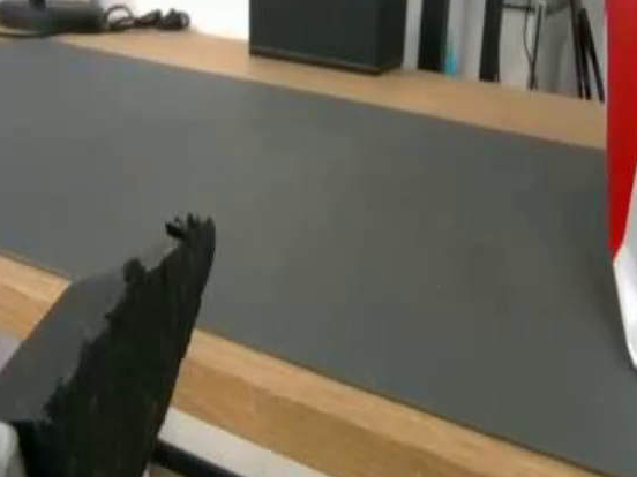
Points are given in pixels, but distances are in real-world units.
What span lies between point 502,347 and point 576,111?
495mm

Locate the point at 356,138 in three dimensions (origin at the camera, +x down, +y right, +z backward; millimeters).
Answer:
(-71, 37, -534)

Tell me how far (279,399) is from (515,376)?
0.108 m

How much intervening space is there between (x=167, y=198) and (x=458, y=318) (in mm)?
223

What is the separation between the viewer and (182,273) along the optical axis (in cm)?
11.7

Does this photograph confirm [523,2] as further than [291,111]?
Yes

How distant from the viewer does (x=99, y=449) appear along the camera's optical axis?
8.9 centimetres

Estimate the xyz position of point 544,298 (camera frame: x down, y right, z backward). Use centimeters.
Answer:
(2.6, 12.7, -30.3)

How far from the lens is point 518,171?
1.551 feet

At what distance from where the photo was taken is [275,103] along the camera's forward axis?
0.621 metres

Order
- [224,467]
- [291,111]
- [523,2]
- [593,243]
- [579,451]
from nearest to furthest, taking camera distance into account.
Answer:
[579,451], [593,243], [291,111], [224,467], [523,2]

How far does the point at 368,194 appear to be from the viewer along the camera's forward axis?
1.387 feet

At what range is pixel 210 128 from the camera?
54.5 centimetres

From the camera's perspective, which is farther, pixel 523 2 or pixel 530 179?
pixel 523 2

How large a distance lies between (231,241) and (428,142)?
0.807ft

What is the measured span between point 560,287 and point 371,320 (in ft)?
0.380

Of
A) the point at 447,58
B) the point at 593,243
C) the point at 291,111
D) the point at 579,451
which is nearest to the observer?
the point at 579,451

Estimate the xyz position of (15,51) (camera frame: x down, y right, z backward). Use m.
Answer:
(-0.177, -0.375, -0.770)

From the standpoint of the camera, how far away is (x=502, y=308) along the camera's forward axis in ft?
0.974

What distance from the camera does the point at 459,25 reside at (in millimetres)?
1347

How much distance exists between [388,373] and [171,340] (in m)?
0.159

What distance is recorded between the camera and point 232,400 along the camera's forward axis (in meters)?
0.272

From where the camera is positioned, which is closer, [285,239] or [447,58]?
[285,239]
